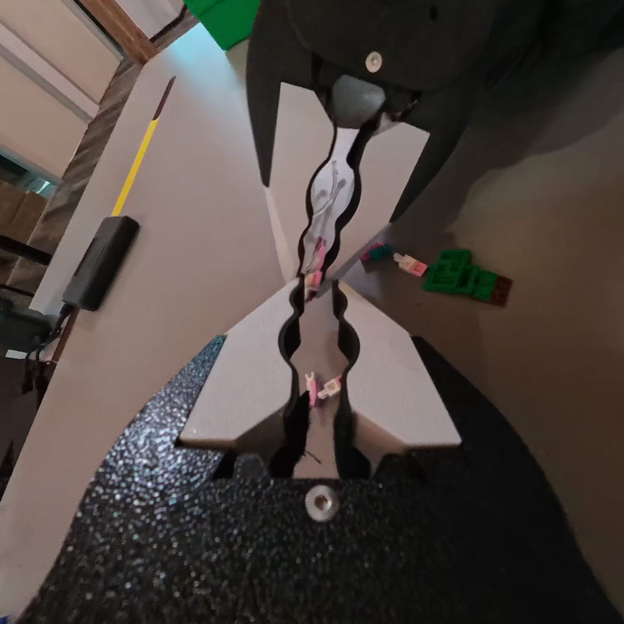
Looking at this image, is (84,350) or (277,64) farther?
(84,350)

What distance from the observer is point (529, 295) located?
14.2 cm

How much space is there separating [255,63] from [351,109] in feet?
0.159

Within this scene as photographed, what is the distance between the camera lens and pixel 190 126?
41.6 centimetres

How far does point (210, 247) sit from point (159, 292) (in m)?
0.077

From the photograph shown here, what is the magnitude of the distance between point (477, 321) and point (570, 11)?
0.517ft

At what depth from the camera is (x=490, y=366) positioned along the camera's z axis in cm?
14.0

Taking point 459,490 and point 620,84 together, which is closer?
point 459,490

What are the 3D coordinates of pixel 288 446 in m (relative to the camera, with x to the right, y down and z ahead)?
(-0.015, 0.084, 0.176)

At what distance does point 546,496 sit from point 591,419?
0.097 meters

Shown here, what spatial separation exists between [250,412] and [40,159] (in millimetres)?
4547

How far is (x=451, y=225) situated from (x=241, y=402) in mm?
168

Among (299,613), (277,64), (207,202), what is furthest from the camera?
(207,202)

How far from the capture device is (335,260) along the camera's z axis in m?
0.151

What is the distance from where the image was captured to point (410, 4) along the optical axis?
0.093 m

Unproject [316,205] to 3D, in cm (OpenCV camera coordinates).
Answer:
(0.5, -9.3, 23.8)

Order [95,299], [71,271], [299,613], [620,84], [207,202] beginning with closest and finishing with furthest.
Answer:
[299,613] → [620,84] → [207,202] → [95,299] → [71,271]

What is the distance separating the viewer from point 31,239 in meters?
3.001

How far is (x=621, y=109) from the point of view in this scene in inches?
5.91

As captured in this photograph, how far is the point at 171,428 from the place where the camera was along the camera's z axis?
0.067m

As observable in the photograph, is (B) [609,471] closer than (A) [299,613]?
No

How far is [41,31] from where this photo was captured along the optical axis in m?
3.128

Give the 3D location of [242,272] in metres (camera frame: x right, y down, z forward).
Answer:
(-0.062, -0.036, 0.253)
